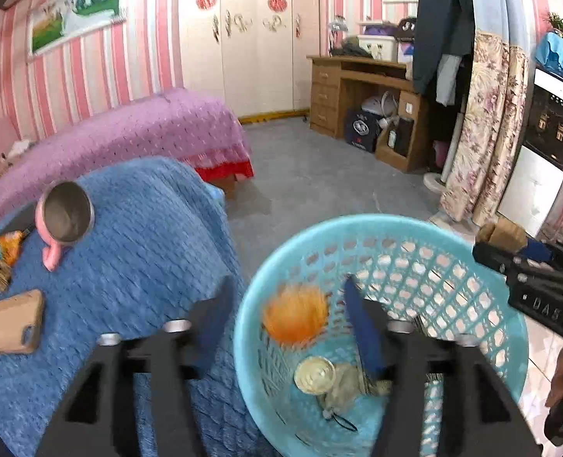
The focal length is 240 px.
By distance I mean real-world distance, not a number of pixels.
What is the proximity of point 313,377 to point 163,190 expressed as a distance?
34.0 cm

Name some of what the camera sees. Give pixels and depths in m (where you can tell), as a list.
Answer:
- basket (462, 262): 0.199 m
- round cream-coloured lid (315, 374): 0.300 m
- blue knitted blanket (140, 246): 0.205 m
- tan phone case (12, 322)

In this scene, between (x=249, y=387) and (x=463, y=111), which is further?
(x=463, y=111)

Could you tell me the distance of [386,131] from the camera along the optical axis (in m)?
1.520

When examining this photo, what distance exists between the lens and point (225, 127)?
36.10 inches

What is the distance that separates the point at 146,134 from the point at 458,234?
4.760 feet

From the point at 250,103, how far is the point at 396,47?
1.544 meters

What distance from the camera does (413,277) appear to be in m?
0.254

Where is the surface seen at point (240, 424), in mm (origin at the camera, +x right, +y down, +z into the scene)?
(-24, 113, 102)

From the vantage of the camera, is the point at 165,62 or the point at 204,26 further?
the point at 165,62

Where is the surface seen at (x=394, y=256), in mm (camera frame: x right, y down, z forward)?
(130, 33, 252)

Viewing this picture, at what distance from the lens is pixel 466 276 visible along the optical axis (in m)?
0.196

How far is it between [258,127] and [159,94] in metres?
1.039

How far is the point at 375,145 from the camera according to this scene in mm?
1654

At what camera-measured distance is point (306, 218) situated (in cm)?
107.8

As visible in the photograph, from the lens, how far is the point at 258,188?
1293mm

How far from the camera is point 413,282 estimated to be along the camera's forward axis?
0.256 metres
